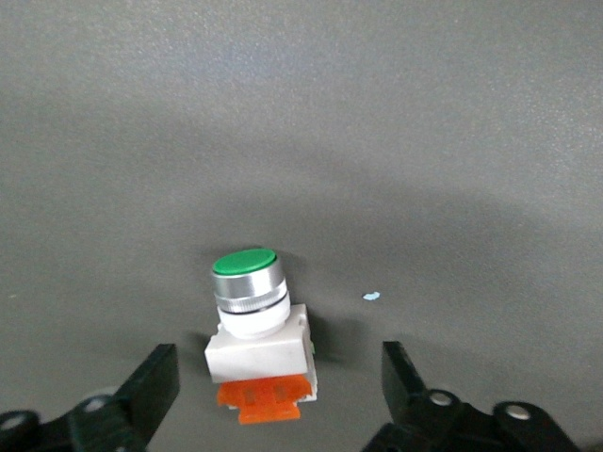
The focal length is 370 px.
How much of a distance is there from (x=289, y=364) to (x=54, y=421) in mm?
74

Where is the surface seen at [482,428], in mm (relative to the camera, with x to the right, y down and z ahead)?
(49, 55, 100)

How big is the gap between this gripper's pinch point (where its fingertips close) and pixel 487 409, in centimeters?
9.8

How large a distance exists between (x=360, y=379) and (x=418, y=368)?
0.027 meters

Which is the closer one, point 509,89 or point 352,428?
point 509,89

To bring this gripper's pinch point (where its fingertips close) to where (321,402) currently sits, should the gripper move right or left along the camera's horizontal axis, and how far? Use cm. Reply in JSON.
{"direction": "right", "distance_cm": 1.8}

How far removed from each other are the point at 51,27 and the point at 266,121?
85mm

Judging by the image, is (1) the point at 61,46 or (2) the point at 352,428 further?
(2) the point at 352,428

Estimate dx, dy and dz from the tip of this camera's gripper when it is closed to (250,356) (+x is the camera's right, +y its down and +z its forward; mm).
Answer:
(-10, -15, -29)

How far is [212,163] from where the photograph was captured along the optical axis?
144 mm

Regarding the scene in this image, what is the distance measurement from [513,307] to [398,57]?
0.113 m

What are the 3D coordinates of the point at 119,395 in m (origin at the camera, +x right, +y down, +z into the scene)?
(-0.059, 0.053, 0.115)

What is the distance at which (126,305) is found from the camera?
162 millimetres

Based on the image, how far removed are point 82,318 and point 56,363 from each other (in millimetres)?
29

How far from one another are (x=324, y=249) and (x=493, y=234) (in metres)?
0.068

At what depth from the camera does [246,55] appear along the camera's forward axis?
0.133m

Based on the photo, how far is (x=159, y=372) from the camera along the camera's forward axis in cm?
13.5

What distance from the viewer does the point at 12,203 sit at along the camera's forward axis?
15.1 cm

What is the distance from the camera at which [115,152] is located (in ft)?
0.473

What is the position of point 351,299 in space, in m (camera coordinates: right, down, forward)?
(0.020, 0.030, 0.157)

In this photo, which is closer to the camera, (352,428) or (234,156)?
(234,156)

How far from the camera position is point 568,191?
14.1 cm

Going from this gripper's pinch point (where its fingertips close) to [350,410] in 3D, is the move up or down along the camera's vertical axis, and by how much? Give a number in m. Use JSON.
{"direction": "down", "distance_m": 0.023}

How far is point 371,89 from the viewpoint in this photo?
0.135 m

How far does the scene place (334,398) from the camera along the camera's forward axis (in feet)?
0.558
